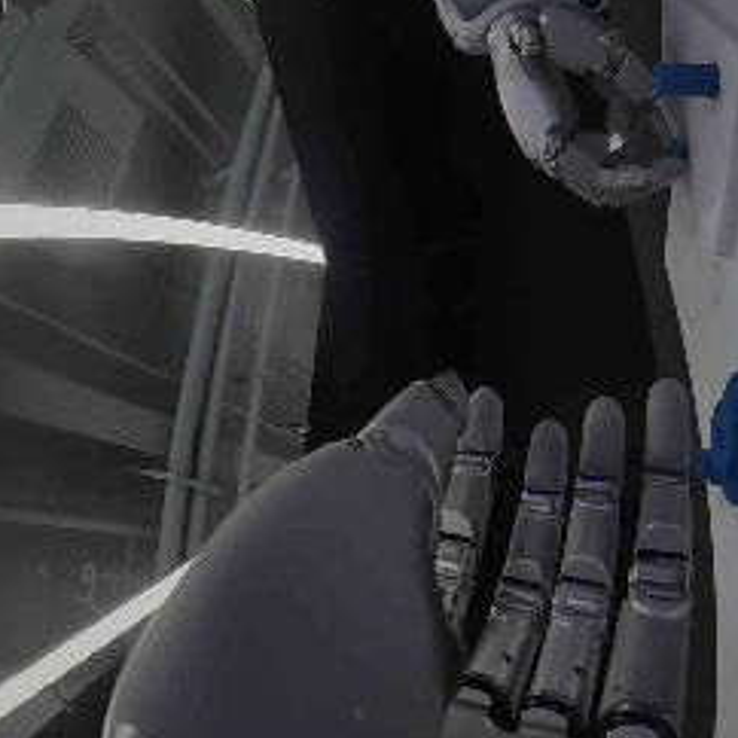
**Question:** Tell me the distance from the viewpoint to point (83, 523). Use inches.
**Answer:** 74 in

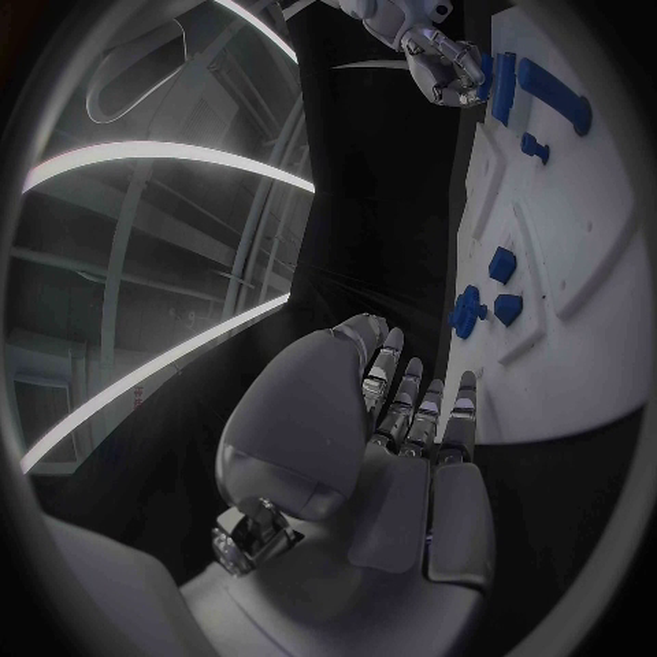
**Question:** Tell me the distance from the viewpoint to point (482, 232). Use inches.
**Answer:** 8 in

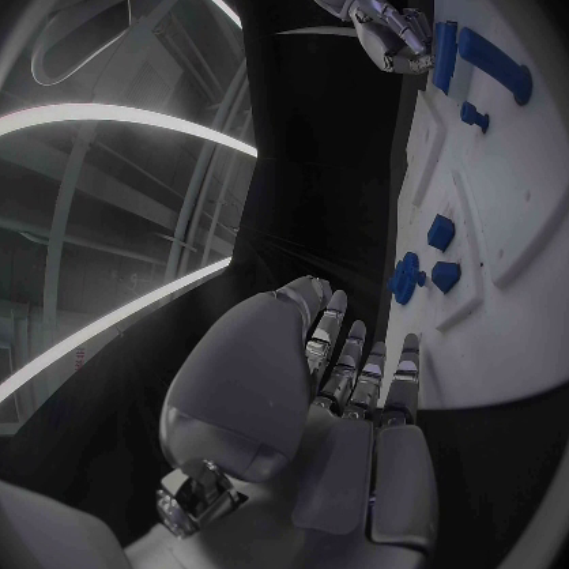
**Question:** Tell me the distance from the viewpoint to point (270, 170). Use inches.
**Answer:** 63 in

